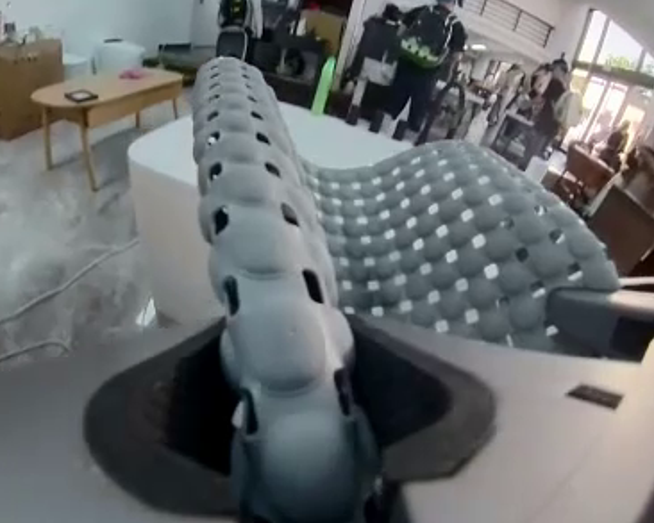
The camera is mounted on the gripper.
### From the viewpoint of this shot, is pixel [81, 125] under 1.9 m away? Answer yes or no.
yes

### Is it pixel [54, 141] or pixel [347, 83] that's farther from the camera?
pixel [347, 83]

### From where the camera sits, does pixel [513, 116] lie nearer than pixel [302, 34]? Answer yes or no.
no

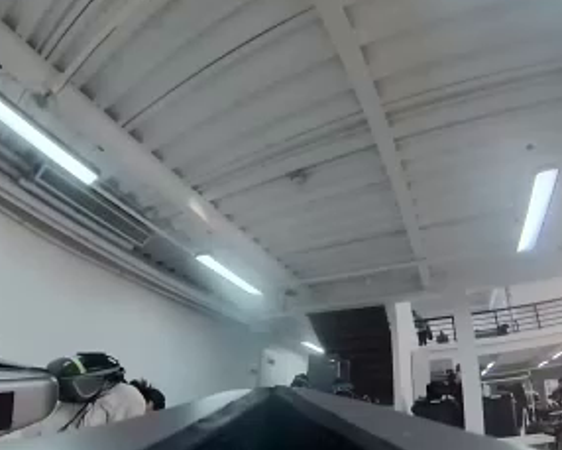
### From the viewpoint of this shot, is pixel [537, 276] under 1.4 m away? Answer yes or no.
no

### Is it pixel [87, 91] or pixel [124, 183] that's farther from the camera?
pixel [124, 183]

### From where the camera sits, does pixel [425, 278] lie nearer than pixel [71, 203]? Answer yes or no.
no

